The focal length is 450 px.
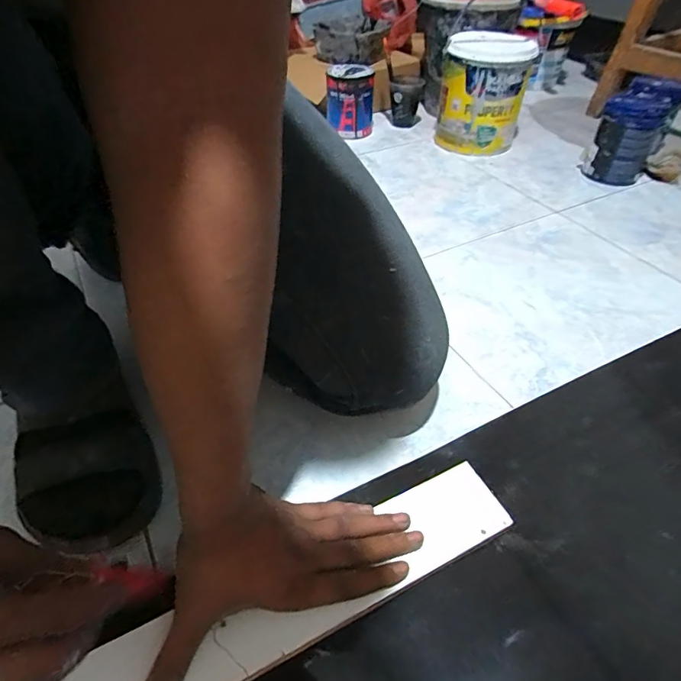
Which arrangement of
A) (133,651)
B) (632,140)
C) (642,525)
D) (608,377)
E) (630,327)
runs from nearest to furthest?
(133,651) < (642,525) < (608,377) < (630,327) < (632,140)

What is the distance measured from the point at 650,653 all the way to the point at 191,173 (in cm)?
47.4

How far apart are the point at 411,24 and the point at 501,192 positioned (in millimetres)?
722

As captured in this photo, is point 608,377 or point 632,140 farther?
point 632,140

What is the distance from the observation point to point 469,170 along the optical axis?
989mm

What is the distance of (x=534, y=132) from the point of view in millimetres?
1155

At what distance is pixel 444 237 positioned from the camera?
76.4 centimetres

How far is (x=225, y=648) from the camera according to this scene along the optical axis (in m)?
0.338

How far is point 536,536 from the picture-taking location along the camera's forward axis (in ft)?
1.355

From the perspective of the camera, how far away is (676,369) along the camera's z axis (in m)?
0.546

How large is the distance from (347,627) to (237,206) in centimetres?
32.4

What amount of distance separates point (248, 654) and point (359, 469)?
18.6 cm

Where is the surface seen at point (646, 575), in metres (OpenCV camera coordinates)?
(0.270, 0.207, 0.401)

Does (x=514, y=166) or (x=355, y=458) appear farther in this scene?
(x=514, y=166)

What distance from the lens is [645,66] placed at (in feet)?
3.330

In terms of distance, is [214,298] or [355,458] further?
[355,458]

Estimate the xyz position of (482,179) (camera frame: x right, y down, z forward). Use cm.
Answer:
(29.4, -33.5, 94.3)

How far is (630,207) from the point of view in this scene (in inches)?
33.67

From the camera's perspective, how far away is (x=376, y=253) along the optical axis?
0.397 meters

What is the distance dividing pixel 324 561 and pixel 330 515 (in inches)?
1.57

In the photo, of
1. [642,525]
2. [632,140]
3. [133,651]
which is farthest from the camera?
[632,140]

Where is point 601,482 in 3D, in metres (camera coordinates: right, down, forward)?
(0.261, 0.142, 0.454)

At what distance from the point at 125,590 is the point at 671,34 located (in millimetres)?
1648
